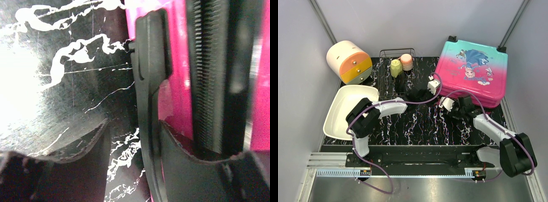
Compared with the fingertips, the black handle at pixel [149, 84] sits off to the side by 0.5 inches to the right.
To grasp the pink shell at pixel [179, 46], the jaws have to slide right.
The black handle at pixel [149, 84] is at a depth of 4.9 inches.
To be level with the pink shell at pixel [179, 46], the gripper must still advance 0.7 inches.
